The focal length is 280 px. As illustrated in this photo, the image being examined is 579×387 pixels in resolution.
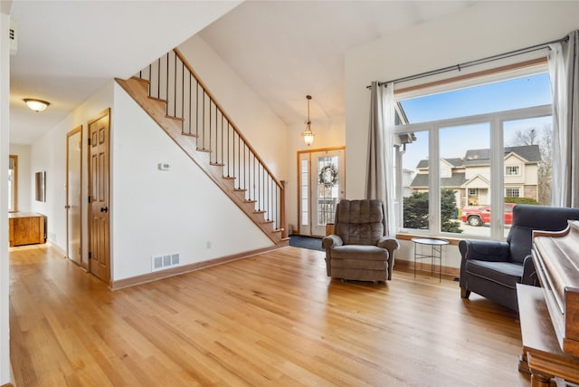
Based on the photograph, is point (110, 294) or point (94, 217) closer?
point (110, 294)

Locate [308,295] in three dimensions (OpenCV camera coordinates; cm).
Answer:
(21, 112, 312)

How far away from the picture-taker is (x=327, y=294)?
315 centimetres

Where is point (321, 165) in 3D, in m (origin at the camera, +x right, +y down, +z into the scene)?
(0.80, -0.69, 6.98)

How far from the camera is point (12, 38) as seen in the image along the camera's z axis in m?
1.83

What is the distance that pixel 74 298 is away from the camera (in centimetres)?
306

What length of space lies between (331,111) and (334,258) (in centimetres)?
408

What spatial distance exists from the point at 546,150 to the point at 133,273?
5151 mm

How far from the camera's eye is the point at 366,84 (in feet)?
14.6

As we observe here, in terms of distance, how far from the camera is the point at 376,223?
3.97m

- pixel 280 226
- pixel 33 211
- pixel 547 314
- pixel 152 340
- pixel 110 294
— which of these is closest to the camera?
pixel 547 314

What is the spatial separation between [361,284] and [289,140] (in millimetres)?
4892

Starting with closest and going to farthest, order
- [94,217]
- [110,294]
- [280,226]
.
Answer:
1. [110,294]
2. [94,217]
3. [280,226]

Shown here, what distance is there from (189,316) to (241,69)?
528 cm

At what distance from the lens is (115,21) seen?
2.17 m

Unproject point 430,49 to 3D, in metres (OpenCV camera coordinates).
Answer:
(1.95, -2.00, 3.91)

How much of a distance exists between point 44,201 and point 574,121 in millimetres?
9050

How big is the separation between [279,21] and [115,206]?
3.87 metres

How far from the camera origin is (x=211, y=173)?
14.2 ft

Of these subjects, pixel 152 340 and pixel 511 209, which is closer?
pixel 152 340

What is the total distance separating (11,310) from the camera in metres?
2.76

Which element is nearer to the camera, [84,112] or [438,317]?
[438,317]

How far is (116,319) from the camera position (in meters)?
2.55
